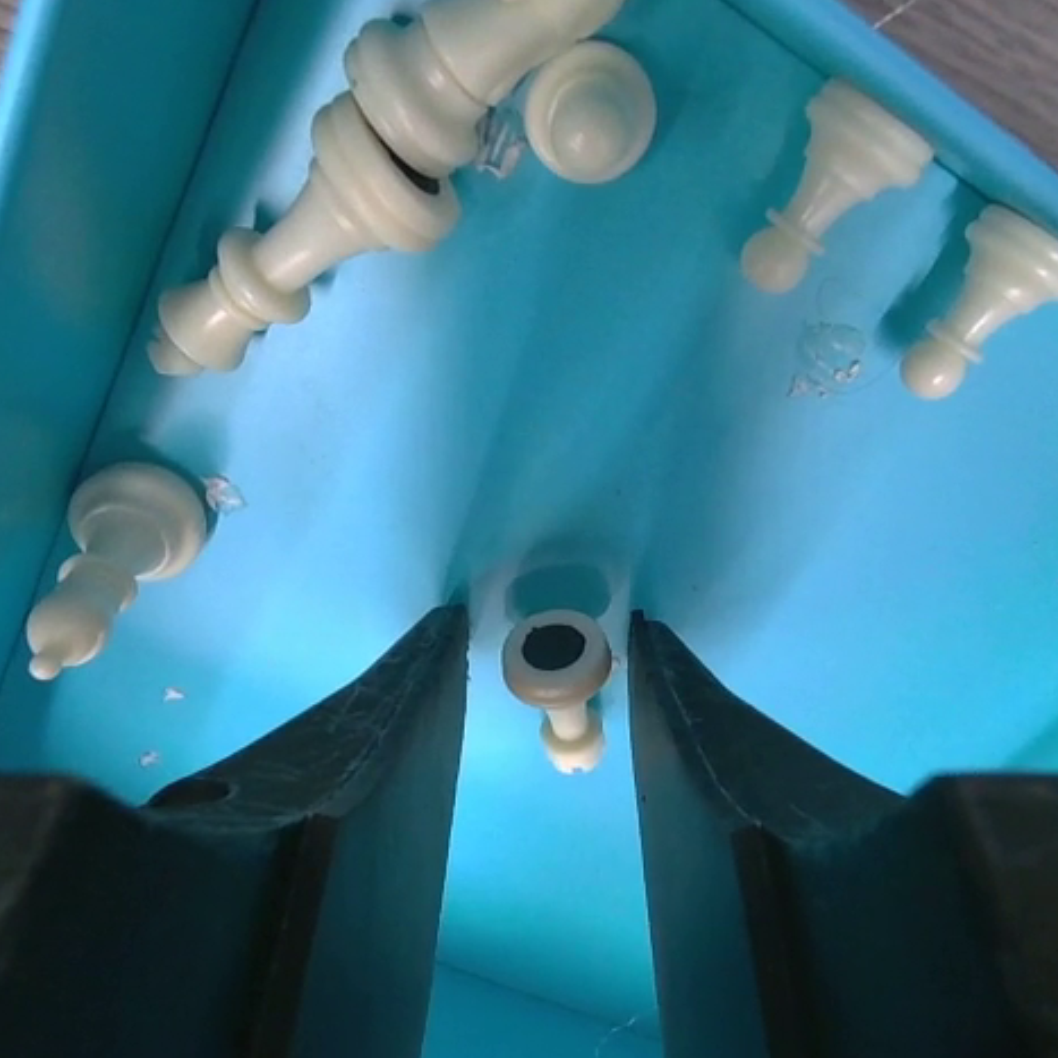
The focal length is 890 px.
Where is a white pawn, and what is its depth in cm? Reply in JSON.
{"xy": [137, 522], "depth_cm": 12.8}
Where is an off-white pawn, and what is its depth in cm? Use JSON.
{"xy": [862, 155], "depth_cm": 10.0}
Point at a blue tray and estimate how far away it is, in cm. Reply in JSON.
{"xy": [549, 408], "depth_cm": 13.1}
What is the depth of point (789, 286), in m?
0.112
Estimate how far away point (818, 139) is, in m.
0.103
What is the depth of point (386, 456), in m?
0.135
